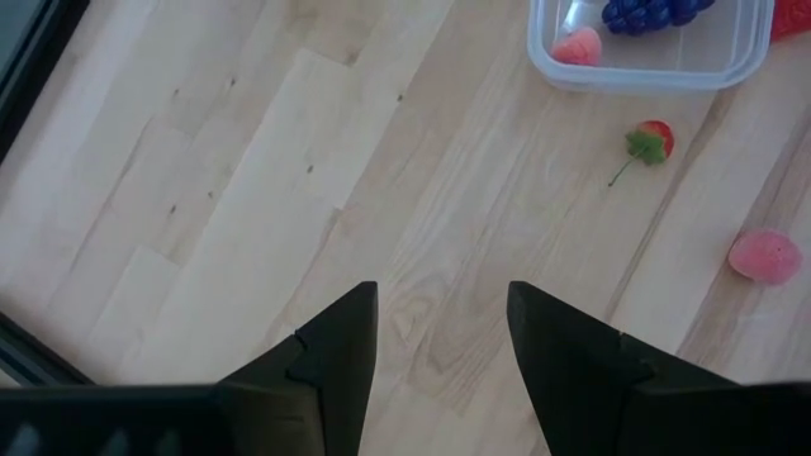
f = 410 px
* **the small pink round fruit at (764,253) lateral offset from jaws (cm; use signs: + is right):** +19.0
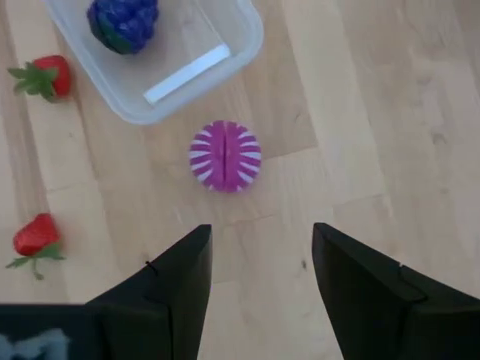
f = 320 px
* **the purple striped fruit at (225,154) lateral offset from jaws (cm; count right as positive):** -1.5
